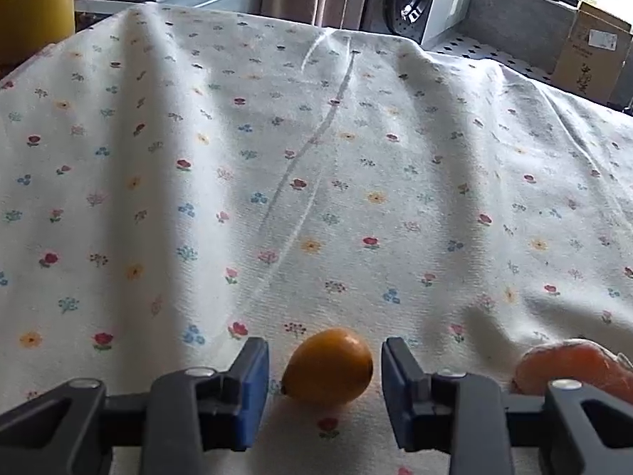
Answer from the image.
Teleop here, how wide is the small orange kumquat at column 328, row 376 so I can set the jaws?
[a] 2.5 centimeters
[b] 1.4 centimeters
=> a
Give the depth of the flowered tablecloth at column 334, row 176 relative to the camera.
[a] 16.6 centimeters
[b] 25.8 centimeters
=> b
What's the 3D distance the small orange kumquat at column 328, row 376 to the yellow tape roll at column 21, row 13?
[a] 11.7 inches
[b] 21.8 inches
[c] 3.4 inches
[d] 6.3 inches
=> a
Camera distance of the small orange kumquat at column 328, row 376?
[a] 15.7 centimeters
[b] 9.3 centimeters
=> a
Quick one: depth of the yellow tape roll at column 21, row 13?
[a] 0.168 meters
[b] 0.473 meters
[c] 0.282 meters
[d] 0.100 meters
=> c
